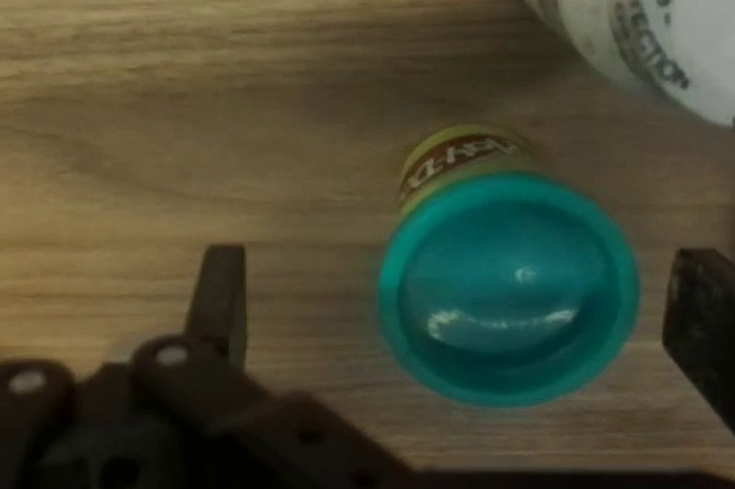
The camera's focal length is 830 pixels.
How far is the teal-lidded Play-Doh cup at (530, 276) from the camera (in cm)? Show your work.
Real span ≈ 5.0 cm
Edge pixels: (387, 245), (639, 301)
Span in the image = √((639 − 387)² + (301 − 245)²) = 258 px
Distance = focal length × real span ÷ span in the image = 830 × 5.0 ÷ 258 = 16.1 cm
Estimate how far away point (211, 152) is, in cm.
21.2
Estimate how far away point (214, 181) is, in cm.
21.5
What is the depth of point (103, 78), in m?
0.207
